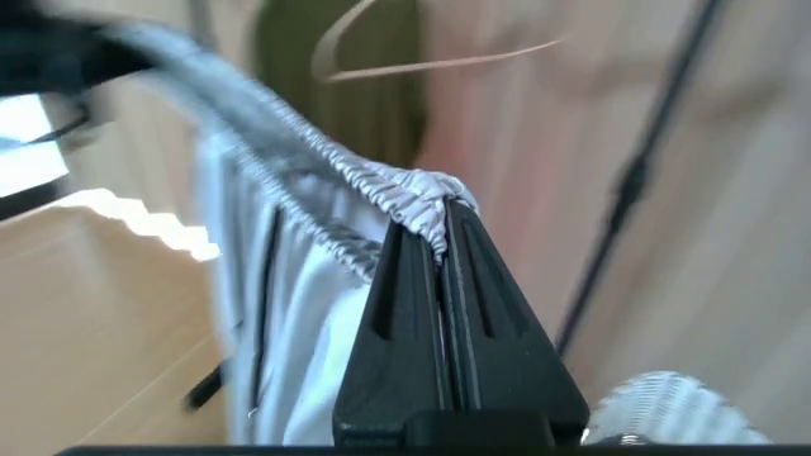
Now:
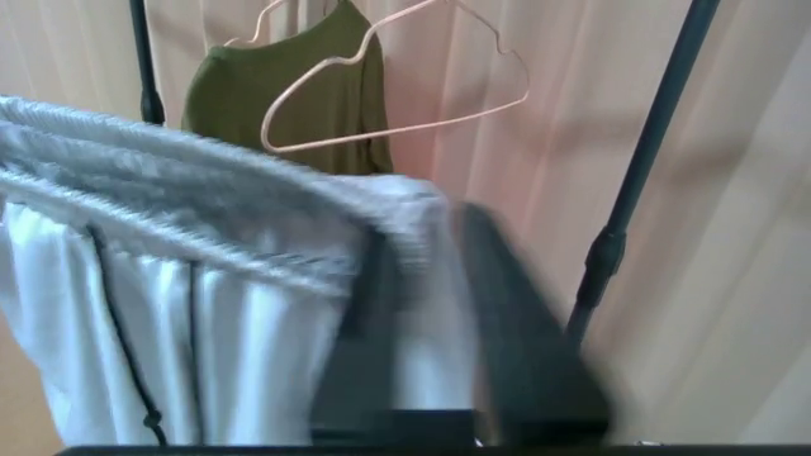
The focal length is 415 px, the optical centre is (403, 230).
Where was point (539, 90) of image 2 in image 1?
[575, 27]
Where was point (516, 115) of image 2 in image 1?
[551, 54]
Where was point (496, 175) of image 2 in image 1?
[528, 114]
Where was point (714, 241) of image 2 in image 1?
[740, 180]
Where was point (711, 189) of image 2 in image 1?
[742, 128]
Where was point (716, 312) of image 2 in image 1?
[737, 251]
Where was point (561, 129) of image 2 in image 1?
[596, 68]
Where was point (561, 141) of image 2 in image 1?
[595, 79]
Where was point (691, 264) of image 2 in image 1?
[715, 203]
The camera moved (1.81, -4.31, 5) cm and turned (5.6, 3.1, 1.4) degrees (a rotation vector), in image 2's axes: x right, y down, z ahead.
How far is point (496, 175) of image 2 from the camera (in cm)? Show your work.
In image 1: (528, 114)
Lens distortion: small
Corrected for the turn = (528, 114) rotated by (-5.6, -3.1, -1.4) degrees = (499, 155)
Parallax in y = 155 - 175 = -20 px
Pixels from centre = 155 - 230 = -75 px
Depth = (focal length * move down - pixels from centre * move ahead) / parallax = (415 * (-4.31) - (-75) * 5) / (-20) = (-1788.65 - (-375)) / (-20) = -1413.65 / (-20) = 70.7 cm
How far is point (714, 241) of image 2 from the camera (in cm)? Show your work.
In image 1: (740, 180)
Lens distortion: small
Corrected for the turn = (740, 180) rotated by (-5.6, -3.1, -1.4) degrees = (701, 214)
Parallax in y = 214 - 241 = -27 px
Pixels from centre = 214 - 230 = -16 px
Depth = (focal length * move down - pixels from centre * move ahead) / parallax = (415 * (-4.31) - (-16) * 5) / (-27) = (-1788.65 - (-80)) / (-27) = -1708.65 / (-27) = 63.3 cm
